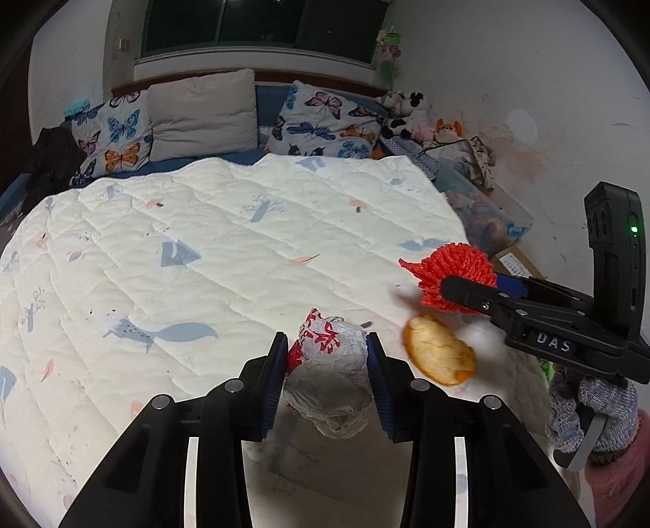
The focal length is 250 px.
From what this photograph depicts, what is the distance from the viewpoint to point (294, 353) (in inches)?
4.25

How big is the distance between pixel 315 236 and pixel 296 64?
2041 mm

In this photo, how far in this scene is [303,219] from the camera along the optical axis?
0.972 feet

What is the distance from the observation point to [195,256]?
0.226 meters

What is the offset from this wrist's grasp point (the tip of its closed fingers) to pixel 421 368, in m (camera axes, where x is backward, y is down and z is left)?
(-0.054, 0.040, -0.080)

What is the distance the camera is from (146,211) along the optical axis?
10.01 inches

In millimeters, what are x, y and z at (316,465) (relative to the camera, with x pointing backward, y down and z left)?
(-130, 124, 5)

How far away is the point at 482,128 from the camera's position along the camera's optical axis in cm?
91.8

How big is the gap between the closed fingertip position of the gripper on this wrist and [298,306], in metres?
0.087

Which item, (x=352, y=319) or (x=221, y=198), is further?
(x=221, y=198)

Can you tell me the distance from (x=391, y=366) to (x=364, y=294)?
0.151 metres

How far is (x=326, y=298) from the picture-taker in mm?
226

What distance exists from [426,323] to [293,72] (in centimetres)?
177.6

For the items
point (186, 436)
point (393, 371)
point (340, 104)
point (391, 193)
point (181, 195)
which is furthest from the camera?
point (340, 104)

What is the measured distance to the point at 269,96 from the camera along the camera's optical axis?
109.8cm

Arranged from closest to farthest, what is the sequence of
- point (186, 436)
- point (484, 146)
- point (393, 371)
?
point (186, 436), point (393, 371), point (484, 146)

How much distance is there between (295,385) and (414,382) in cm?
5.0

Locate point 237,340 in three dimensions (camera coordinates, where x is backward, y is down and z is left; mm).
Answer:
(-181, 49, 67)

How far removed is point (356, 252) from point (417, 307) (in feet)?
0.295

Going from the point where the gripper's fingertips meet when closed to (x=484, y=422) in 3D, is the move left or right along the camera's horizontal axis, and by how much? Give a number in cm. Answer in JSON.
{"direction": "right", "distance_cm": 4.7}

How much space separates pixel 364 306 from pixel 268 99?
1.381 meters

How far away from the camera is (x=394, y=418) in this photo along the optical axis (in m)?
0.066

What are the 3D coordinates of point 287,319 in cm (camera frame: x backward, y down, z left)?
(-20.3, 3.5, 3.0)

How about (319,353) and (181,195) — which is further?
(181,195)

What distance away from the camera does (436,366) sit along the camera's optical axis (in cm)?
17.9

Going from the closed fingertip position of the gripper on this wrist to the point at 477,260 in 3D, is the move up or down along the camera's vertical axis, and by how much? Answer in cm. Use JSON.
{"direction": "up", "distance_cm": 4.7}

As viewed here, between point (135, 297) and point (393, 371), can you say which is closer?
point (393, 371)
